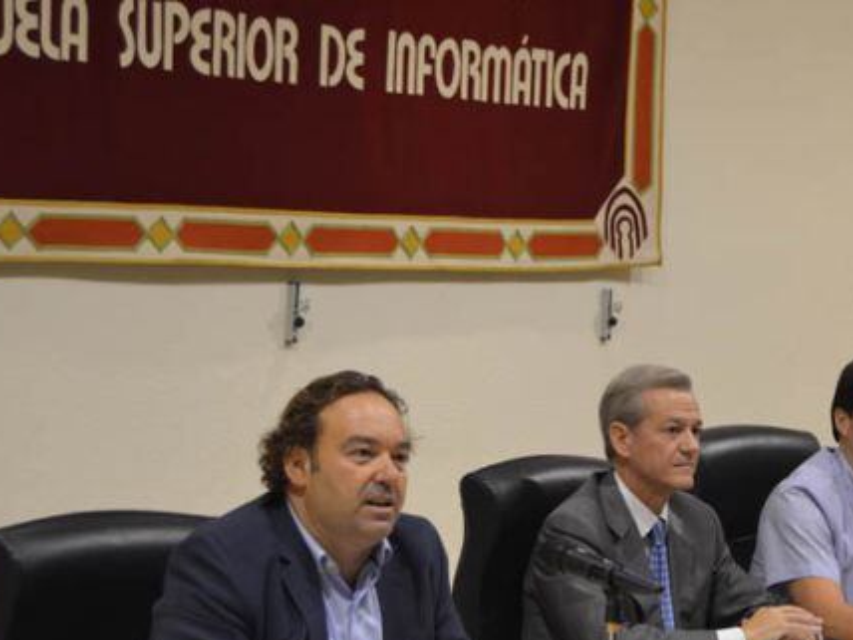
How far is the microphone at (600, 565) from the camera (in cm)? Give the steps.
Edge pixels: (539, 544), (661, 588)
True span parallel to the image plane: about 16.2 cm
Span in pixels = sqrt((661 - 539)^2 + (588 - 544)^2) = 130 px
Focal length: about 1860 px
Depth = focal length * true span / span in pixels = 1860 * 16.2 / 130 = 231.8 cm
